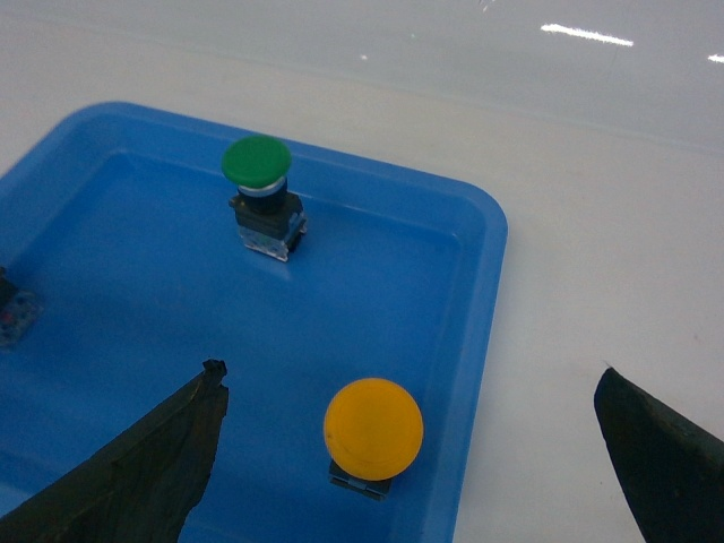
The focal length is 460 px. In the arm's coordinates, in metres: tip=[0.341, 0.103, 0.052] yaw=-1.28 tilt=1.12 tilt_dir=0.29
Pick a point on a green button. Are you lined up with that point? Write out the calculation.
Green button: pixel (255, 161)
Where the gripper would land, going straight down: (392, 466)
Error right in the picture ≈ -0.074 m
Error up in the picture ≈ 0.154 m
Picture right, in the arm's axes = (cos(yaw), sin(yaw)) = (cos(-1.28), sin(-1.28)) = (0.287, -0.958)
Picture up, in the arm's axes = (-sin(yaw), cos(yaw)) = (0.958, 0.287)
Move = error right × picture right + error up × picture up = -0.074 × (0.287, -0.958) + 0.154 × (0.958, 0.287) = (0.126, 0.115) m
New position = tip + move = (0.341, 0.103) + (0.126, 0.115) = (0.467, 0.218) m
Distance to move = √(0.126² + 0.115²) = 0.171 m
Lined up (within 0.02 m)? 0.171 ≥ 0.02, so no
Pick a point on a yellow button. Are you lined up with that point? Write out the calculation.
Yellow button: pixel (373, 419)
Where the gripper would land, going straight down: (392, 466)
Error right in the picture ≈ -0.007 m
Error up in the picture ≈ 0.017 m
Picture right, in the arm's axes = (cos(yaw), sin(yaw)) = (cos(-1.28), sin(-1.28)) = (0.287, -0.958)
Picture up, in the arm's axes = (-sin(yaw), cos(yaw)) = (0.958, 0.287)
Move = error right × picture right + error up × picture up = -0.007 × (0.287, -0.958) + 0.017 × (0.958, 0.287) = (0.014, 0.012) m
New position = tip + move = (0.341, 0.103) + (0.014, 0.012) = (0.355, 0.115) m
Distance to move = √(0.014² + 0.012²) = 0.018 m
Lined up (within 0.02 m)? 0.018 < 0.02, so yes
